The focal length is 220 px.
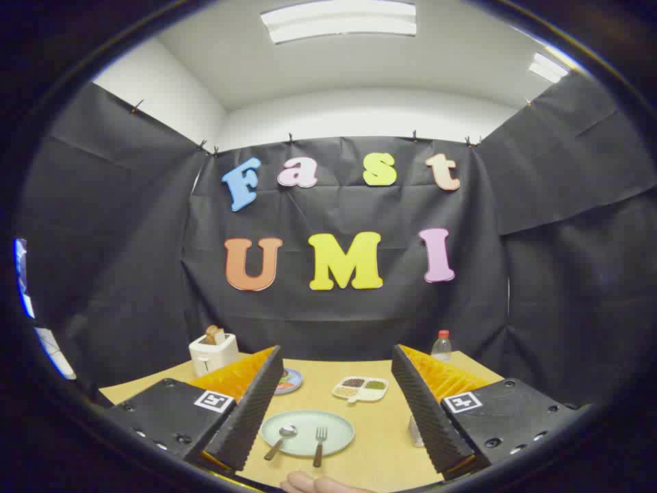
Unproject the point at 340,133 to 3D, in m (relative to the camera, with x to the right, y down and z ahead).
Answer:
(0.065, -0.882, 1.309)

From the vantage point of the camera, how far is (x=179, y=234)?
104.2cm

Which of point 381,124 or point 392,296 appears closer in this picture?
point 392,296

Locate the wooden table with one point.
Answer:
(380, 452)

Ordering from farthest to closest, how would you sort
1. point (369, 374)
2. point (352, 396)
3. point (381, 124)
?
1. point (381, 124)
2. point (369, 374)
3. point (352, 396)

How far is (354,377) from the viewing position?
24.71 inches

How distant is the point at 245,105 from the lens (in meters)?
1.584

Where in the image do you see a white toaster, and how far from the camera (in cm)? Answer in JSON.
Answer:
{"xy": [213, 354], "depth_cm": 50.8}

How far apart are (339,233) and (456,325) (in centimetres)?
83.6

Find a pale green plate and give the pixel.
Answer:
(339,428)

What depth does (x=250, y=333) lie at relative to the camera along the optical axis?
0.985 meters

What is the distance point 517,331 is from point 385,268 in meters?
0.867

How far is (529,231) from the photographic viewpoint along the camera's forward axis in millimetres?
743

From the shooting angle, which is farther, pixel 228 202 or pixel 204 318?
pixel 228 202

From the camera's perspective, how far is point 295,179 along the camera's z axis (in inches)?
46.25

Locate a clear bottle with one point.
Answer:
(442, 346)

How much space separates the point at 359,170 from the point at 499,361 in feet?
5.033

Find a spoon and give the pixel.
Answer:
(284, 433)

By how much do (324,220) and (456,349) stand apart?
1.068m

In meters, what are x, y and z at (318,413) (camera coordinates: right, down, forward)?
(-0.038, 0.490, 0.401)

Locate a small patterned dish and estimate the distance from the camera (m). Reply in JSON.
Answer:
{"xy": [289, 381], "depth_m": 0.602}

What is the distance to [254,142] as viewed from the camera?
4.667ft

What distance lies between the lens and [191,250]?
104.6 cm
